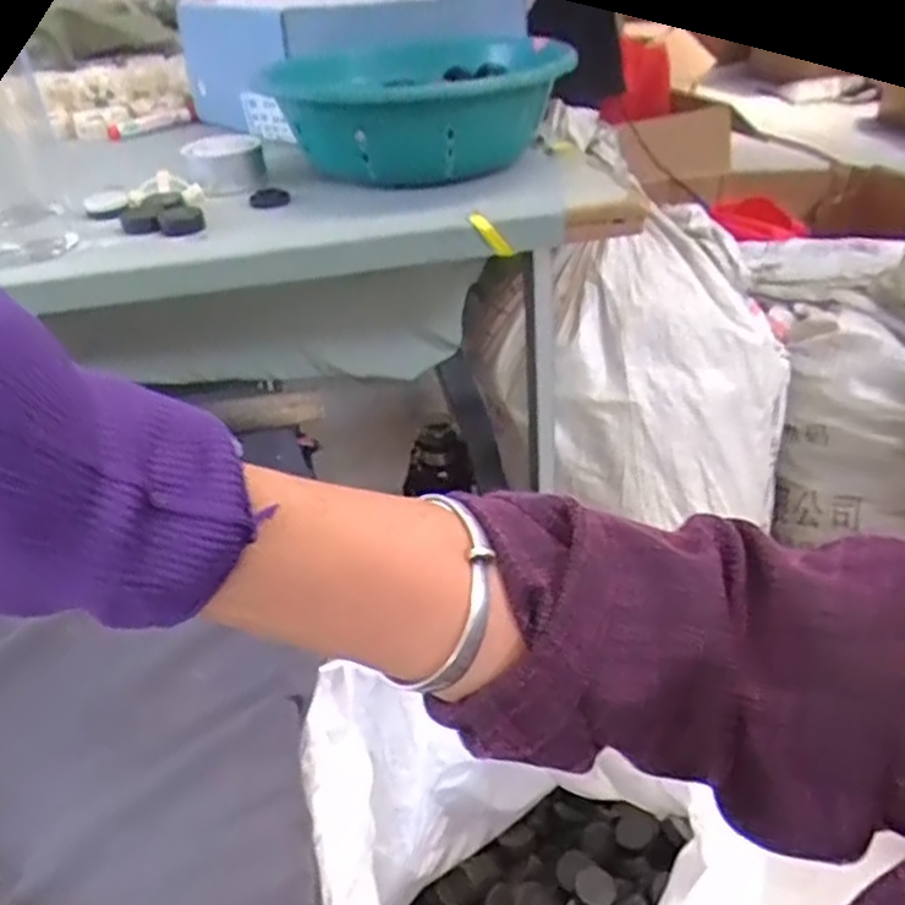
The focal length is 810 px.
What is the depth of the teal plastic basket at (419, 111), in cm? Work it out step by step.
Edges: (277, 103), (577, 63)
True span ~ 26.8 cm
Span in pixels = sqrt((577 - 277)**2 + (103 - 63)**2) = 303 px
Distance = focal length * true span / span in pixels = 810 * 26.8 / 303 = 71.6 cm
